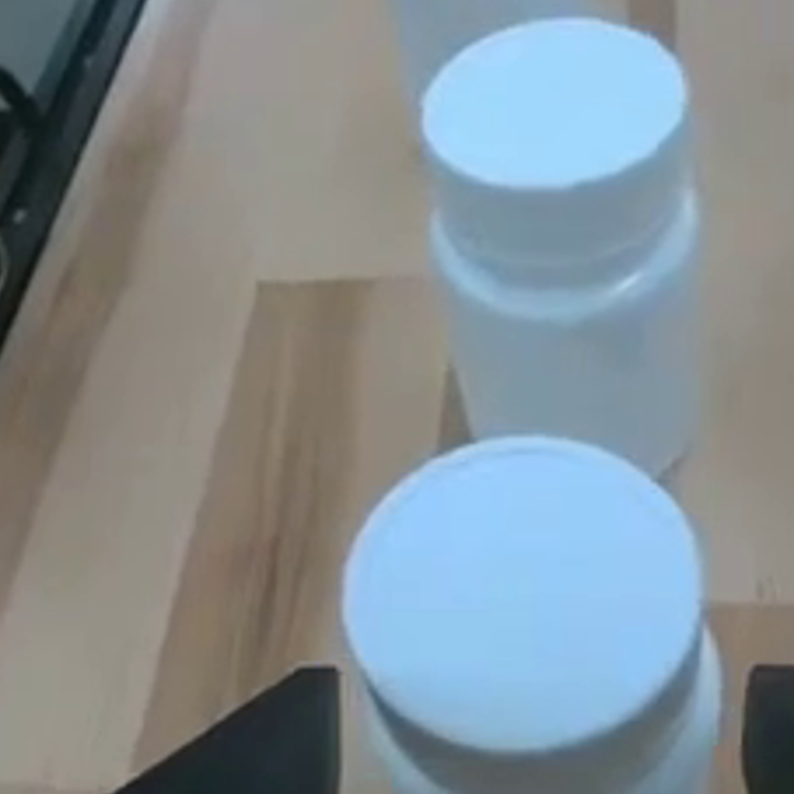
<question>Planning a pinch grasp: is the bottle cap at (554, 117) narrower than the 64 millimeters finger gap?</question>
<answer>yes</answer>
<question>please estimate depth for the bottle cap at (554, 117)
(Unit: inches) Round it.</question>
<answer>roughly 6 inches</answer>
